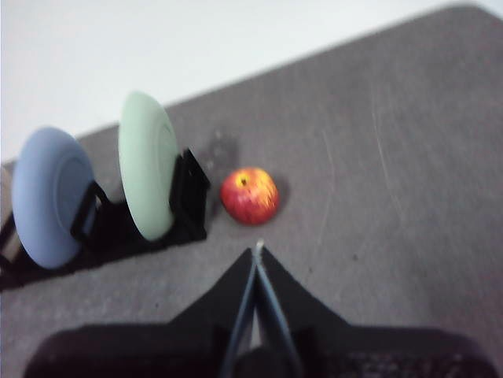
The width across the apple at (248, 192) works out to 7.0 centimetres.
The green plate at (149, 153) lies at roughly 39.7 centimetres from the camera.
The apple at (248, 192) is at a depth of 43.8 centimetres.
From one end to the other, the blue plate at (53, 172) is roughly 18.3 centimetres.
